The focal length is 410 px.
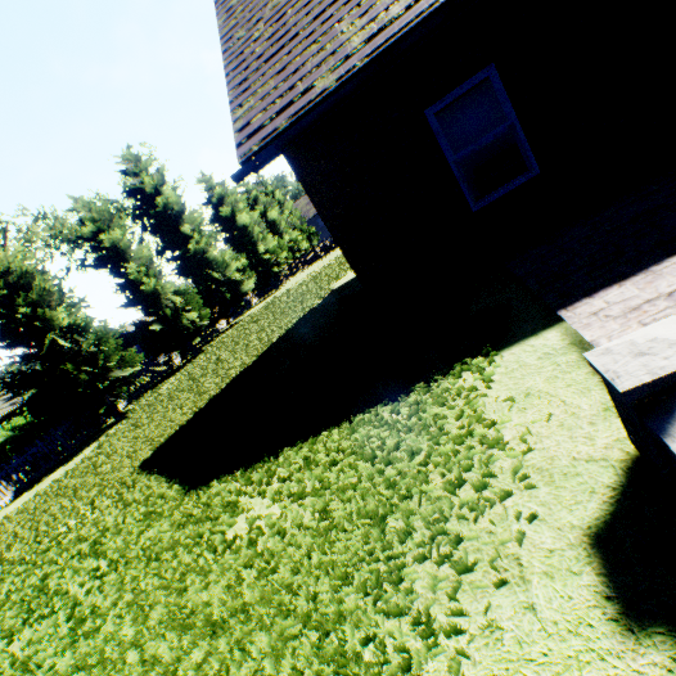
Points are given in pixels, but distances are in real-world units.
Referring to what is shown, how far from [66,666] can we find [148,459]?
4.89 metres

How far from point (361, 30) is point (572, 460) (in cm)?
646

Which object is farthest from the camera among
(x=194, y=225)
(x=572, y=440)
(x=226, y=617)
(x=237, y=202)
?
(x=237, y=202)

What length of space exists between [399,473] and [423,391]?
111 cm

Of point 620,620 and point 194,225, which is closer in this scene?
point 620,620

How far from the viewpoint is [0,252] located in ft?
54.2

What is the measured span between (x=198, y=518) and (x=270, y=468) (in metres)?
1.00

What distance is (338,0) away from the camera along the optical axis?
22.9 ft

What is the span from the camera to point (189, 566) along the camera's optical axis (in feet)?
12.4

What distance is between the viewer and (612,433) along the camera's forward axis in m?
2.45

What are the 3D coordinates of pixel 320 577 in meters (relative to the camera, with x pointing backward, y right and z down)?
(-2.77, -0.12, 1.68)

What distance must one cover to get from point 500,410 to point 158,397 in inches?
638

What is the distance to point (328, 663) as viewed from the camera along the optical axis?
7.10ft

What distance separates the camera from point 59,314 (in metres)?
17.1

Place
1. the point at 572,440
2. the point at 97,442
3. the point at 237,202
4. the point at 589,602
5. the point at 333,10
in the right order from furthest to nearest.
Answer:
the point at 237,202, the point at 97,442, the point at 333,10, the point at 572,440, the point at 589,602

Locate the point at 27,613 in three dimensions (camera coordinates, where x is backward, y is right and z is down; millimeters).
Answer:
(-5080, -3937, 3515)

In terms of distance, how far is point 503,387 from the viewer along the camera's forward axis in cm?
349

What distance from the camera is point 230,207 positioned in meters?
39.7

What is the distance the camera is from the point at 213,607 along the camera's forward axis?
3.02 m

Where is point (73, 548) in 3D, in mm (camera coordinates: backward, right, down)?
(-6037, -3949, 3165)

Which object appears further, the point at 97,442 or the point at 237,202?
the point at 237,202

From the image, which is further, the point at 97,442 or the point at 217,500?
the point at 97,442

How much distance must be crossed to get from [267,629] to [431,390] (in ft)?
8.31
